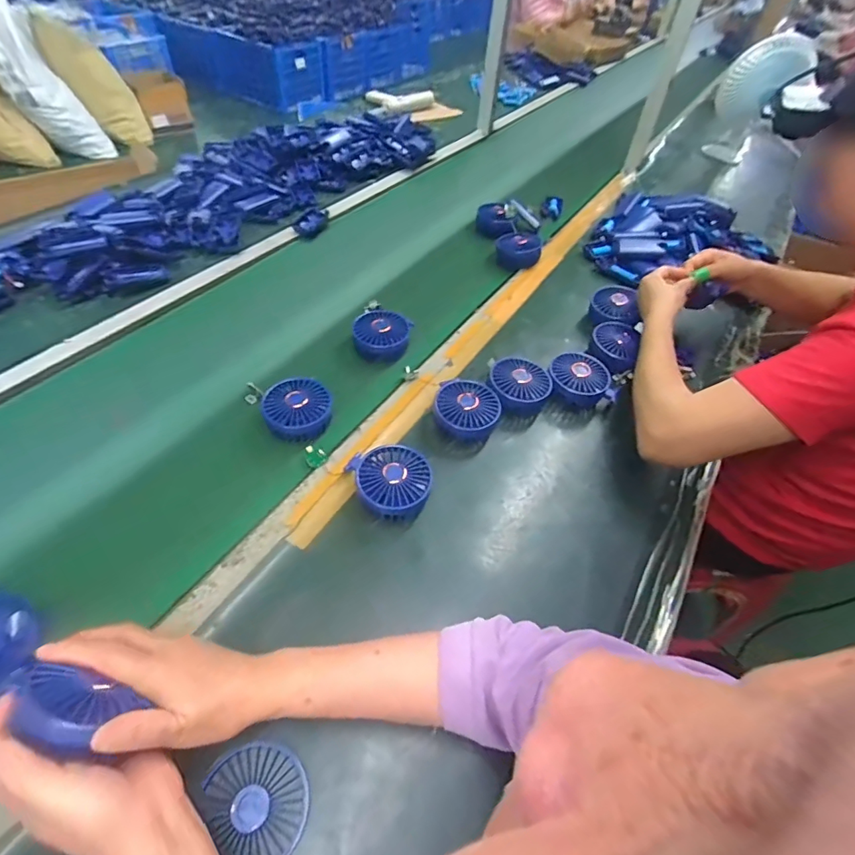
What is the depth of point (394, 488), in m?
0.538
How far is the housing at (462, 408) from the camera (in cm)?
63.0
